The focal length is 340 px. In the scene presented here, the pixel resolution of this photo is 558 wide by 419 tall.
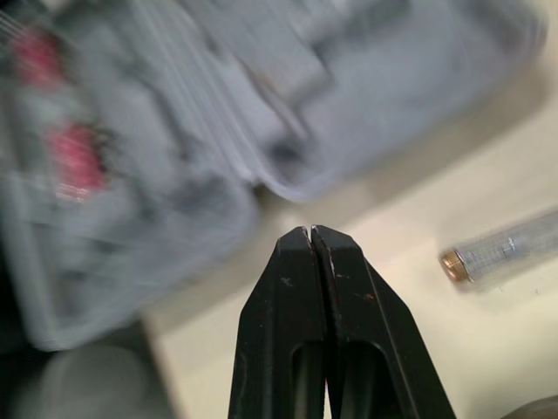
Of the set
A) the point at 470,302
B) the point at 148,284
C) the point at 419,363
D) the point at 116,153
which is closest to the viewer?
the point at 419,363

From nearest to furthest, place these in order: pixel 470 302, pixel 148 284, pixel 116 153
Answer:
pixel 470 302, pixel 148 284, pixel 116 153

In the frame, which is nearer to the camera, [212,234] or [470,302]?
[470,302]

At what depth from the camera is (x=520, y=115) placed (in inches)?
5.38

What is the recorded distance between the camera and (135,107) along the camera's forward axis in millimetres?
187

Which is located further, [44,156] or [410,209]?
[44,156]

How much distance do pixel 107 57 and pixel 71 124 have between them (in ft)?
0.166

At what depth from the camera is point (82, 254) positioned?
176 millimetres

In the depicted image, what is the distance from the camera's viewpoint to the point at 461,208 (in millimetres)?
136

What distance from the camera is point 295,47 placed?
0.169m

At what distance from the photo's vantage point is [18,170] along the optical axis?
19.5 cm

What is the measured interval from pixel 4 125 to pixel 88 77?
59 millimetres

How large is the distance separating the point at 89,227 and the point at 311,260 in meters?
0.144

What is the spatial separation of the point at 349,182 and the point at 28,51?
0.222 meters

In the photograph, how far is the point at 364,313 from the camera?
0.062 m

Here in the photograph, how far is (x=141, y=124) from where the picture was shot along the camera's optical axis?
7.15 inches

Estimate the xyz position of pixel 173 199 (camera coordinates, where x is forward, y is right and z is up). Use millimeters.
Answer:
(165, -52, 5)

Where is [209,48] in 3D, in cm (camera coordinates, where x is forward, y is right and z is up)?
(17.7, -3.8, 8.4)

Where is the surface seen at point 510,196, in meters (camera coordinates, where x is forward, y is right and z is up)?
(0.132, 0.089, 0.005)

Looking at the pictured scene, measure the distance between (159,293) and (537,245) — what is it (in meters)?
0.150

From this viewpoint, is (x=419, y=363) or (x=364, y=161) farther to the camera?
(x=364, y=161)

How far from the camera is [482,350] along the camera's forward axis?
12.4cm

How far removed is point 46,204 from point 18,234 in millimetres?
20
